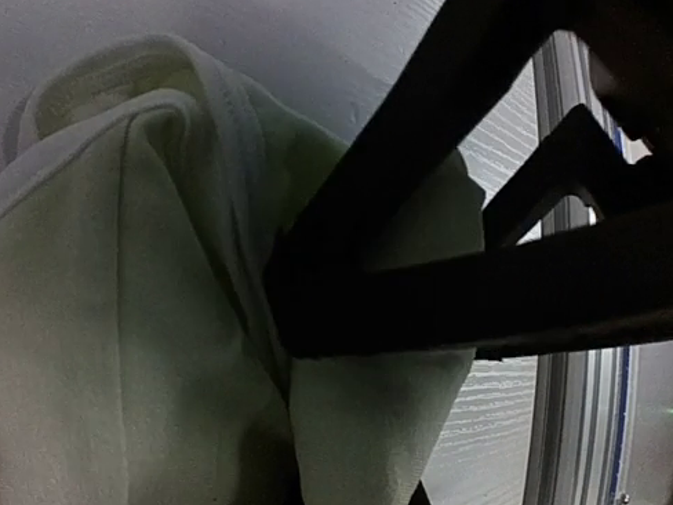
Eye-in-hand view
The side of the gripper that the cloth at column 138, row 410 is on is the left.
From the hand camera's perspective, the cloth is offset from the gripper centerline by 3.1 centimetres up.
